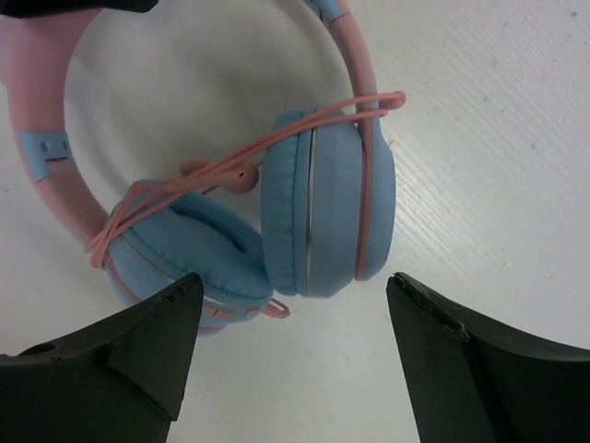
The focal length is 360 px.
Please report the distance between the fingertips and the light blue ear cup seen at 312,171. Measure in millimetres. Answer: Measured from the fingertips, the light blue ear cup seen at 312,171 is 46 millimetres away.
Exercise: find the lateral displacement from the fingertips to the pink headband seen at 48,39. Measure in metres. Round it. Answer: The left/right gap between the gripper fingers and the pink headband seen at 48,39 measures 0.10 metres to the left.
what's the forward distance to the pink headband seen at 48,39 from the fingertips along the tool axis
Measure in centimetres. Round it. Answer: Measured along the approach axis, the fingertips are short of the pink headband seen at 48,39 by 7 centimetres.
